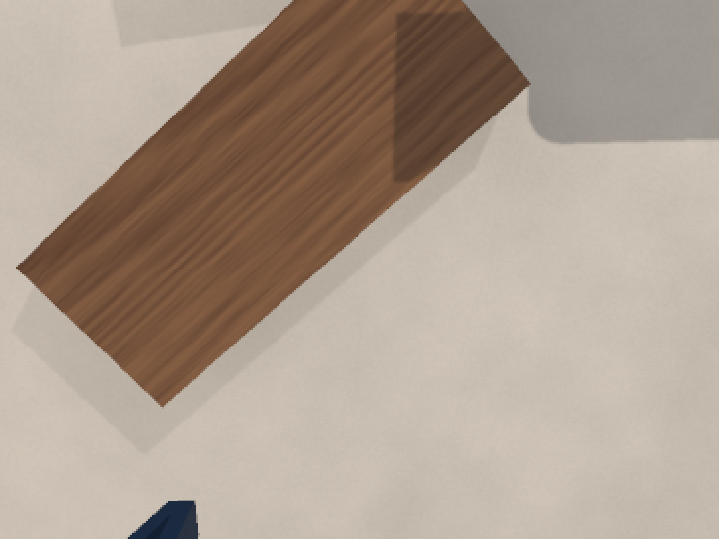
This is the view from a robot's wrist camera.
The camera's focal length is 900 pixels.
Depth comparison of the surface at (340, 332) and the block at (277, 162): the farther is the surface at (340, 332).
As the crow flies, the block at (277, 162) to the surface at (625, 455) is 0.13 m.
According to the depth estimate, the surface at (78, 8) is 0.22 m from the camera.
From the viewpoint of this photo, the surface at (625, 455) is 0.24 m away.
